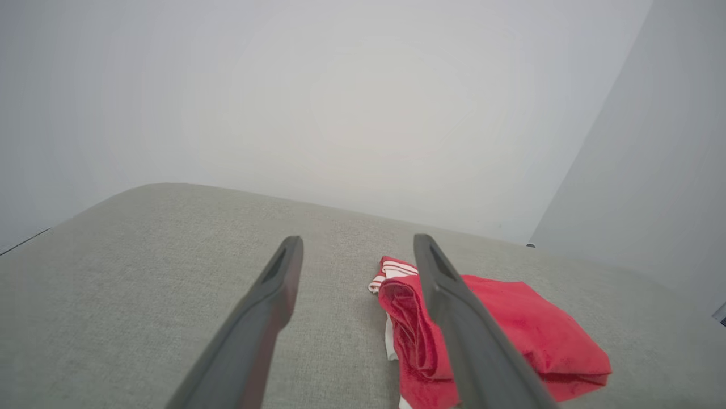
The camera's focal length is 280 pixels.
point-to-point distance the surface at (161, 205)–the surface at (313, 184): 12.9 inches.
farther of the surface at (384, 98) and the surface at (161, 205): The surface at (384, 98).
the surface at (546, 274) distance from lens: 16.6 inches.
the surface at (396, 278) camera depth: 9.3 inches.
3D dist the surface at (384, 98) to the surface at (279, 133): 9.5 inches.
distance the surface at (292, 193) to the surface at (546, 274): 21.2 inches.
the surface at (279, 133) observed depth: 24.4 inches.
